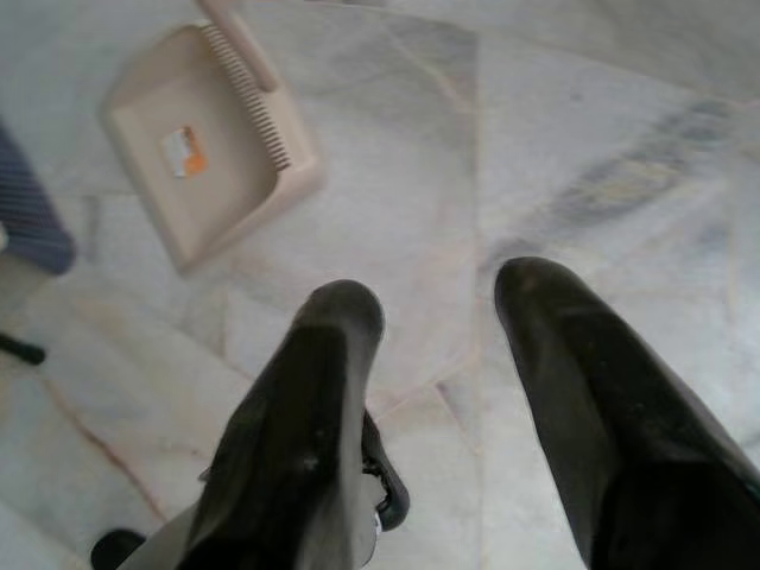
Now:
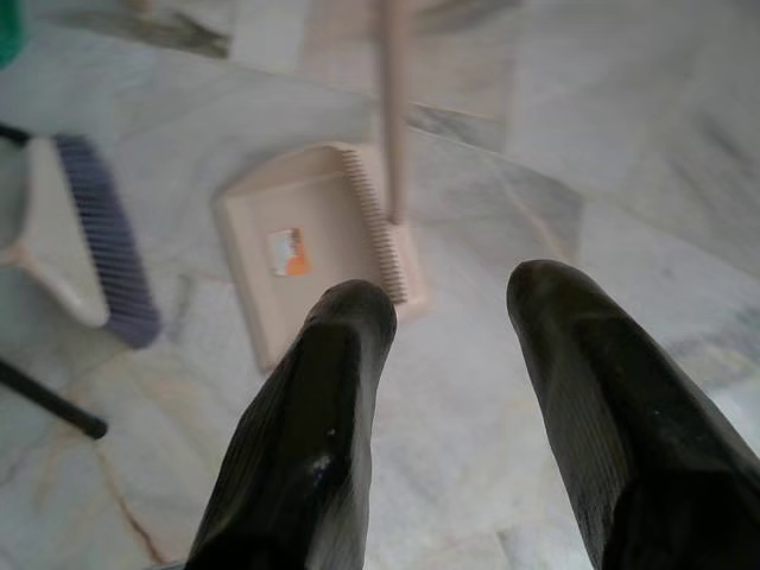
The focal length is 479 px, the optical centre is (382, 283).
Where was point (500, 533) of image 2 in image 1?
[439, 385]
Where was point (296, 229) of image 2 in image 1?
[187, 127]
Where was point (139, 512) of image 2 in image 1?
[92, 424]
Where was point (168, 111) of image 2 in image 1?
[46, 40]
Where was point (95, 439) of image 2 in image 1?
[36, 365]
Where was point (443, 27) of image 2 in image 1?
out of view
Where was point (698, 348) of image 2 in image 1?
[619, 167]
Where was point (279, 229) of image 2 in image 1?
[171, 131]
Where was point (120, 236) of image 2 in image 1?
[14, 168]
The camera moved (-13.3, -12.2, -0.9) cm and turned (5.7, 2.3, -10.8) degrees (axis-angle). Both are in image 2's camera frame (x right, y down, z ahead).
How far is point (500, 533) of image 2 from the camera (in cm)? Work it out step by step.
Match in image 1: (439, 385)
Lens distortion: small
With the camera's turn undone = (439, 385) rotated by (-5.7, -2.3, 10.8) degrees = (396, 443)
Shift in x = 396 - 500 = -104 px
Pixels from centre = 396 - 382 = 14 px
Depth = (focal length * move right - pixels from centre * move ahead) / shift = (479 * (-13.3) - 14 * (-0.9)) / (-104) = (-6370.7 - (-12.6)) / (-104) = -6358.1 / (-104) = 61.1 cm
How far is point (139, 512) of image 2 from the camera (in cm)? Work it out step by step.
Match in image 1: (92, 424)
Lens distortion: small
With the camera's turn undone = (92, 424) rotated by (-5.7, -2.3, 10.8) degrees = (29, 419)
Shift in x = 29 - 139 = -110 px
Pixels from centre = 29 - 382 = -353 px
Depth = (focal length * move right - pixels from centre * move ahead) / shift = (479 * (-13.3) - (-353) * (-0.9)) / (-110) = (-6370.7 - 317.7) / (-110) = -6688.4 / (-110) = 60.8 cm
